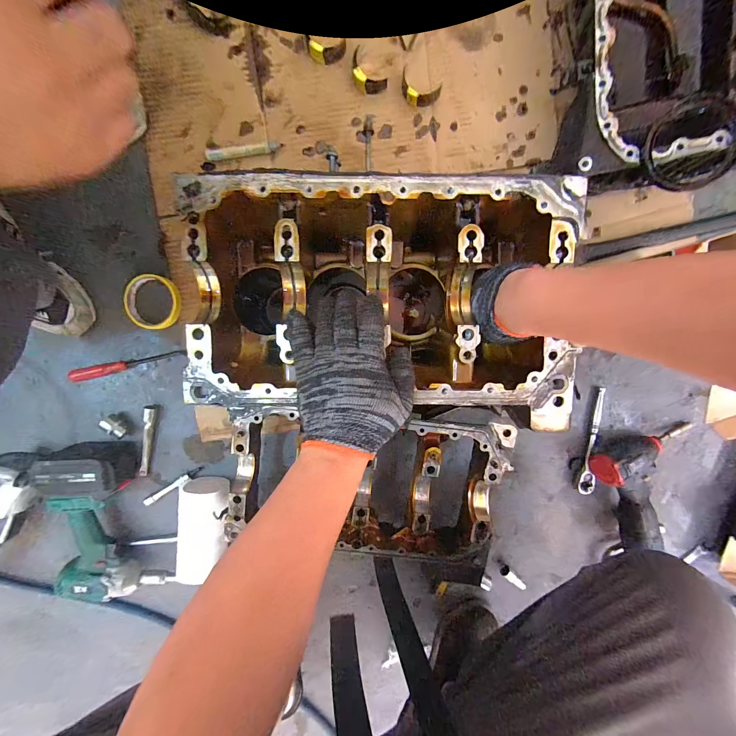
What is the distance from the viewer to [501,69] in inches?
19.33

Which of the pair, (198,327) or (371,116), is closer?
(198,327)

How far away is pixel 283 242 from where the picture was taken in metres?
0.317

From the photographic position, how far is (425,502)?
0.496 m

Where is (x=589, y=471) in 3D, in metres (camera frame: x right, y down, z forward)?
(0.401, 0.187, 0.567)

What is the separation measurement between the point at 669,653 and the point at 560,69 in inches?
31.12

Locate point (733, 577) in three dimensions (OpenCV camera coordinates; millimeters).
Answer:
(703, 402, 602)

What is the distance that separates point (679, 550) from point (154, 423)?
39.53 inches

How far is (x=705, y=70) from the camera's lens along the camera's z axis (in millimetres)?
492

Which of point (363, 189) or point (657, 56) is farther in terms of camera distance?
point (657, 56)

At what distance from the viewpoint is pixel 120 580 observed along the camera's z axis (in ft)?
1.730

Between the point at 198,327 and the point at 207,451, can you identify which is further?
the point at 207,451

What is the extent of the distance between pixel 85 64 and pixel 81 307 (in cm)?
47.2

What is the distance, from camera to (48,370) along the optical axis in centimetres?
54.3

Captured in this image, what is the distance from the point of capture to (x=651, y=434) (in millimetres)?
579

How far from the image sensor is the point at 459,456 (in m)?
0.550

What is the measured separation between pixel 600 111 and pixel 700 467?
0.645m

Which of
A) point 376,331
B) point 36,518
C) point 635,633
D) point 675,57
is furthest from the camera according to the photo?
point 36,518

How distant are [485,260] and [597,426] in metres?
0.428

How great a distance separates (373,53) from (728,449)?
92.3 cm

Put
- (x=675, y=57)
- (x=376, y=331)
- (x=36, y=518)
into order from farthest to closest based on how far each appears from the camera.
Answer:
(x=36, y=518) → (x=675, y=57) → (x=376, y=331)

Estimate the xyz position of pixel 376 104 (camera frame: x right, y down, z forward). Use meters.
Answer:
(0.014, -0.425, 0.506)

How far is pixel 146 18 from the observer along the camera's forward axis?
49.0 cm
